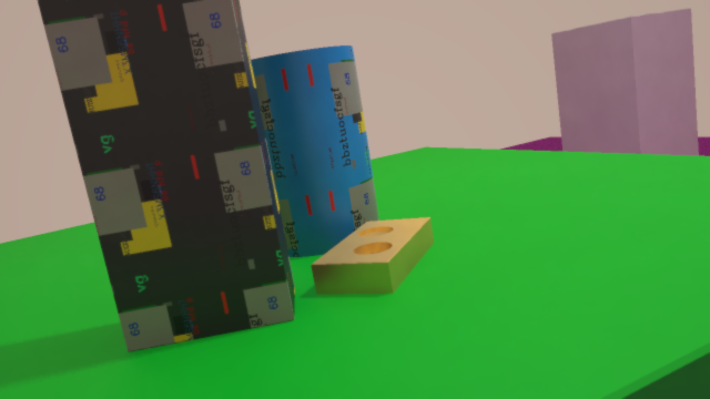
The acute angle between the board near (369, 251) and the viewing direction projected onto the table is 24°.
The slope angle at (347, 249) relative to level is 1°.
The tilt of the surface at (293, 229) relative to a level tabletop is 89°.
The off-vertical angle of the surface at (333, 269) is 2°.
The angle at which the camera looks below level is 11°.
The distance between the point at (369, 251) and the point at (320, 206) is 68 millimetres.
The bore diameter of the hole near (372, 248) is 24 millimetres.
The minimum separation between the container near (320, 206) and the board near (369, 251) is 10 millimetres.
